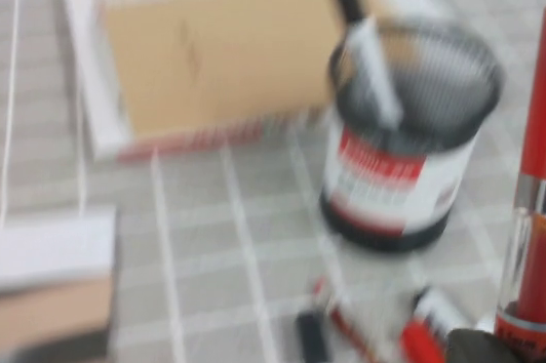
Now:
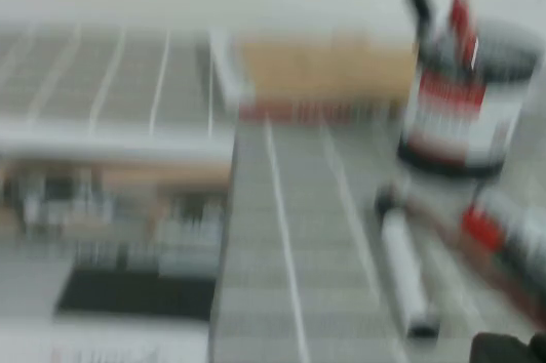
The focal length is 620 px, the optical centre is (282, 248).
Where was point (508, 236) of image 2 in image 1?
out of view
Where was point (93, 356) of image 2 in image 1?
out of view
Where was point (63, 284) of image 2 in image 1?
out of view
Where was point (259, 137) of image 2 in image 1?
[146, 214]
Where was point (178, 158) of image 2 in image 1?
[41, 281]
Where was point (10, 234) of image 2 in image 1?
out of view
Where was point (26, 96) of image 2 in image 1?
out of view
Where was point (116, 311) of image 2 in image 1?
out of view
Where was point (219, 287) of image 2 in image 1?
out of view
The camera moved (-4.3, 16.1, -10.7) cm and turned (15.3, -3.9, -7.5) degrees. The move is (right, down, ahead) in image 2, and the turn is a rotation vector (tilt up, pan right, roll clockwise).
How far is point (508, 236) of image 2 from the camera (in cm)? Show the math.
Same point in image 1: out of view, so can't triangulate
Estimated depth ≈ 38.4 cm
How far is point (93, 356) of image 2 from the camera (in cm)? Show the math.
Same point in image 1: out of view, so can't triangulate
Estimated depth ≈ 28.7 cm
